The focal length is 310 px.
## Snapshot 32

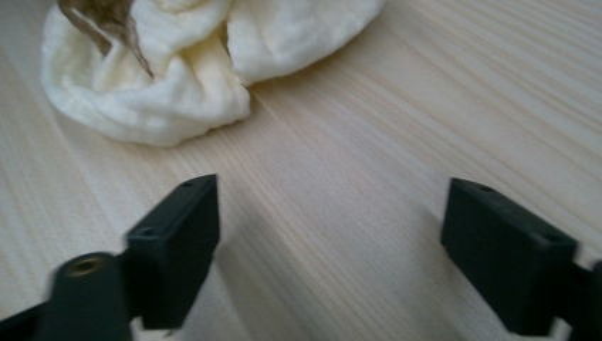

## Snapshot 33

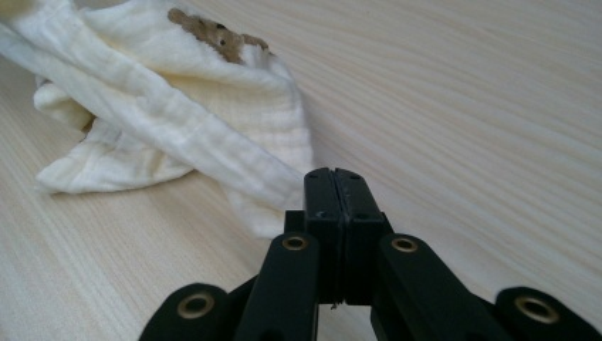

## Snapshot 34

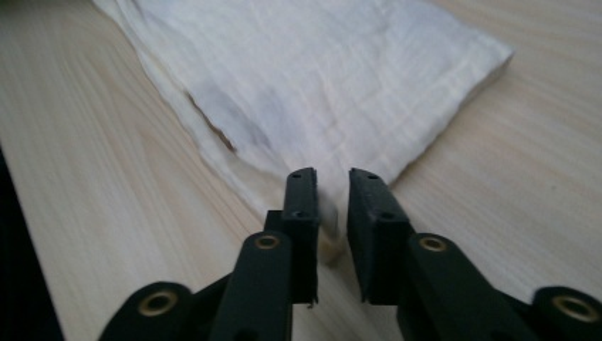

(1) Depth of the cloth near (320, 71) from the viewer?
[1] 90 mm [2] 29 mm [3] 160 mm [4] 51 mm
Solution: [3] 160 mm
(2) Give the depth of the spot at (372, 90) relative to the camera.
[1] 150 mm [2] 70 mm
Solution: [1] 150 mm
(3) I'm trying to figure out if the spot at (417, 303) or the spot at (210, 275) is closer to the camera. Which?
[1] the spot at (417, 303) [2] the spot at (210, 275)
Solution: [1] the spot at (417, 303)
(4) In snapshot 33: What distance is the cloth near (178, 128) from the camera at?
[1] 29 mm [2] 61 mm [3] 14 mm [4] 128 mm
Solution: [4] 128 mm
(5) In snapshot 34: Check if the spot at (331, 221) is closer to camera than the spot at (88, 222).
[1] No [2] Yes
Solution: [2] Yes
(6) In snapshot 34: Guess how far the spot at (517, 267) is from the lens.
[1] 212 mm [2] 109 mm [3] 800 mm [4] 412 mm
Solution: [2] 109 mm
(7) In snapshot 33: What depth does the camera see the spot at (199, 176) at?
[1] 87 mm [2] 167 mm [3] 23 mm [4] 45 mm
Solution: [2] 167 mm
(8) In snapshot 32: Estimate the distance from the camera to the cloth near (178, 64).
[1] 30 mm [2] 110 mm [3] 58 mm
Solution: [2] 110 mm
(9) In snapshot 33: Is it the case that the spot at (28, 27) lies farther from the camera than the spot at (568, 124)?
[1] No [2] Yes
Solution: [1] No
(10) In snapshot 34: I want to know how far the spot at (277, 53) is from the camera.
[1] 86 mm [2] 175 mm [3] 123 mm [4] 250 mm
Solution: [2] 175 mm
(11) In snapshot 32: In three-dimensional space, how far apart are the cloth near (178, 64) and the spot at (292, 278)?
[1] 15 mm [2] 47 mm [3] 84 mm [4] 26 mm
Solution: [3] 84 mm
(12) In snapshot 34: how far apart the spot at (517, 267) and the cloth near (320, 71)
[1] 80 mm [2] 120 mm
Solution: [2] 120 mm
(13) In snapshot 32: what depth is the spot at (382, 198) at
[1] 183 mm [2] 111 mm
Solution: [2] 111 mm
